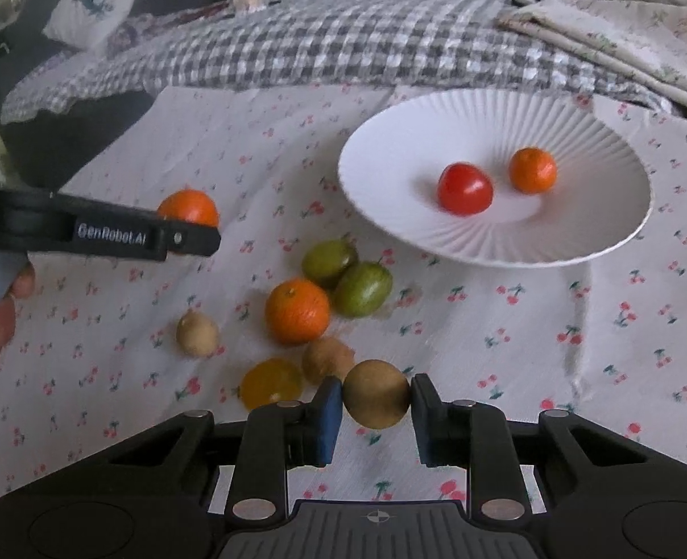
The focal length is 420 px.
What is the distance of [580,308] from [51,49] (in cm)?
171.1

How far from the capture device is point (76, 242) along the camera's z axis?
0.14 m

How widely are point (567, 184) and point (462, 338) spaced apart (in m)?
0.15

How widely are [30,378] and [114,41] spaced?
97.7 cm

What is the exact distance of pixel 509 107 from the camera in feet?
1.04

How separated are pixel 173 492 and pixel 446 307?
0.636 ft

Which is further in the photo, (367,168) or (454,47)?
(454,47)

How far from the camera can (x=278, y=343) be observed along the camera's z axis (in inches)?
9.40

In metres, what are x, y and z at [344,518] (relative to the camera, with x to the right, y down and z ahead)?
(0.000, 0.035, 0.056)

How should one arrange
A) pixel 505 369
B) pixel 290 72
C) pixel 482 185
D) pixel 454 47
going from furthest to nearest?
pixel 290 72 → pixel 454 47 → pixel 482 185 → pixel 505 369

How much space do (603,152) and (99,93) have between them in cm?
84.5

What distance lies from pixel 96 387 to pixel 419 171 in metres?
0.27

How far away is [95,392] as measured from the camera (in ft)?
0.78

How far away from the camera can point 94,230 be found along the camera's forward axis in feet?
0.46

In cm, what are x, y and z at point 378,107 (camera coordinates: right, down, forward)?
(3.4, -17.6, 41.1)

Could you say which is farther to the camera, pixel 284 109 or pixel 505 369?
pixel 284 109

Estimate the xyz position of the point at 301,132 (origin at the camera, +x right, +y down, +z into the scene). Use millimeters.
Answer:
(-44, -146, 406)

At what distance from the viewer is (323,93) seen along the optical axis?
461 millimetres

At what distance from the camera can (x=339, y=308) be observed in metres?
0.24

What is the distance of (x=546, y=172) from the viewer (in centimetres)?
26.3

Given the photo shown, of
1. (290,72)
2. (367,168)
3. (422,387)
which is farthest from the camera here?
(290,72)

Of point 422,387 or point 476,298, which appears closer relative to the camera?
point 422,387

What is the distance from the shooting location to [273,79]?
1.642 ft
